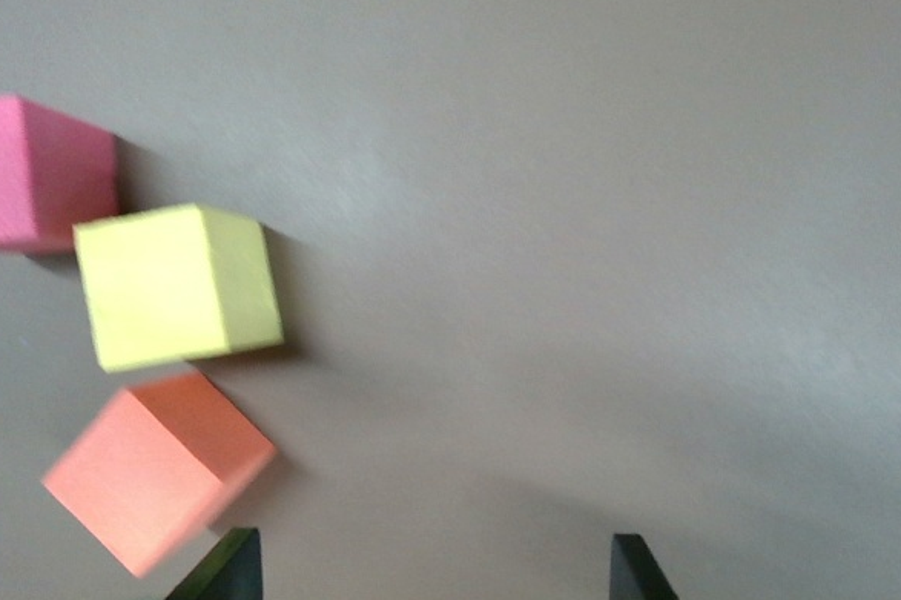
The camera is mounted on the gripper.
Before approaching the pink cube at 45,160, how far must I move horizontally and vertically to be lined up (m)? Use signs: + is right and down.
Answer:
[-0.184, -0.134]
From the wrist camera's point of view, how high or low is the orange block at 171,451 relative to the gripper's aim (m)? Count down as positive.
Answer:
-0.005
With depth held fixed, what translation aligns the gripper with the yellow cube at 178,278 (m)? Use signs: + is right and down.
Answer:
[-0.116, -0.080]
How far sideways must you move the gripper to be aligned with the orange block at 171,451 (m)? Count right as positive.
Answer:
-0.123
How far away along the pointing direction is the yellow cube at 178,278 from the gripper fingertips (m)?
Answer:
0.095
Suppose you drive the end effector forward by 0.049m. Would you still come up short of the pink cube at 45,160? Yes or no?
Answer:
yes
